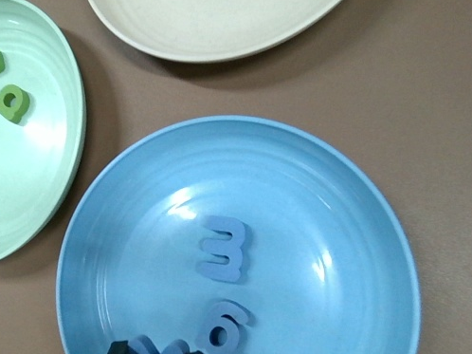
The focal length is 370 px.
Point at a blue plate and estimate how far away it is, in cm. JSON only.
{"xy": [327, 286], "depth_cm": 20.0}
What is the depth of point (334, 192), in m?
0.195
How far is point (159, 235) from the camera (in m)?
0.233
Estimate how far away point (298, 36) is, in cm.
21.9
